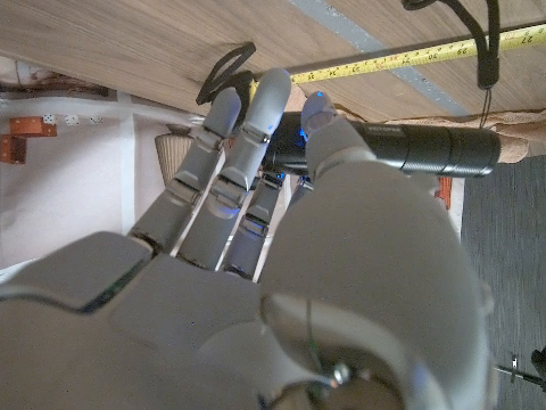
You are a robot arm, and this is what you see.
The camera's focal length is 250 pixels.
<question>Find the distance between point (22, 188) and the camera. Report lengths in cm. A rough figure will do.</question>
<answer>29</answer>
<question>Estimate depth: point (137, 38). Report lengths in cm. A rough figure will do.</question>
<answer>26</answer>
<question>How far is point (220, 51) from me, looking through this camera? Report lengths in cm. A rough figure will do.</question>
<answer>29</answer>
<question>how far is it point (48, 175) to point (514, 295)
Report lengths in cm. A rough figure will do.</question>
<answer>217</answer>
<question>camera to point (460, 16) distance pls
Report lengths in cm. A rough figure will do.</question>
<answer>23</answer>
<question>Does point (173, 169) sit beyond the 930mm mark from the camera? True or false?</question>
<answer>false</answer>
